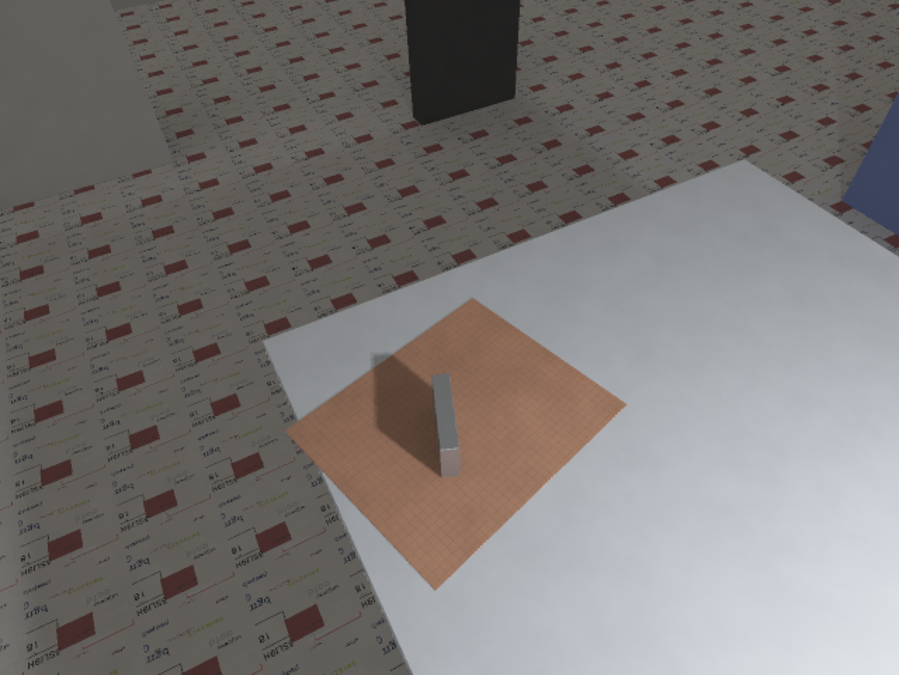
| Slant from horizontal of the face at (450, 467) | 90° |
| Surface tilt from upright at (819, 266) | 90° |
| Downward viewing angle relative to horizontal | 48° |
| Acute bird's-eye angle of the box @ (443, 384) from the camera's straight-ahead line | 5° |
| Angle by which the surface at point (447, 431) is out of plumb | 90° |
